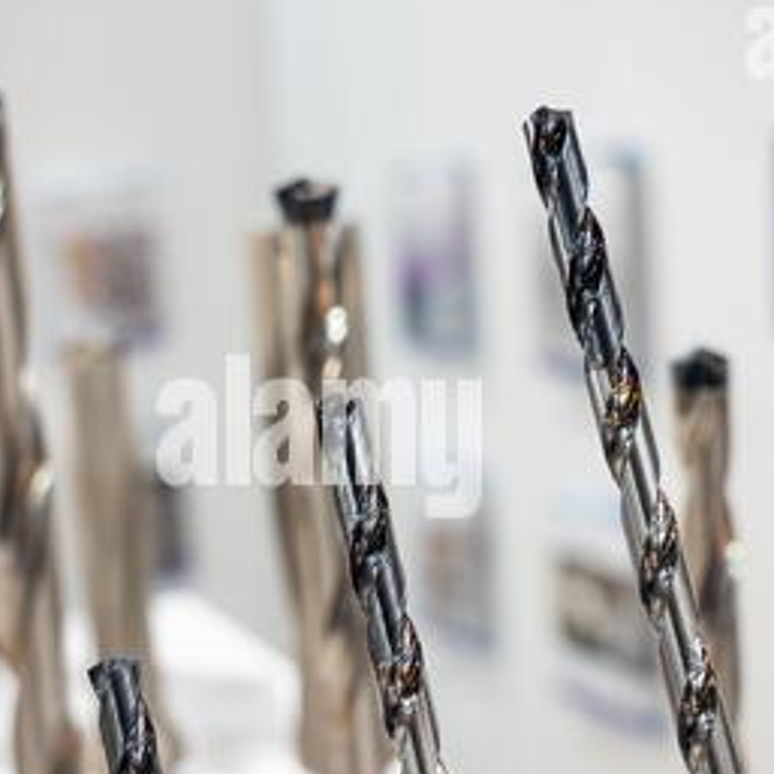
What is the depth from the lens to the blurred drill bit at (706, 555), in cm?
44.1
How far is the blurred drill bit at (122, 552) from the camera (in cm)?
60.3
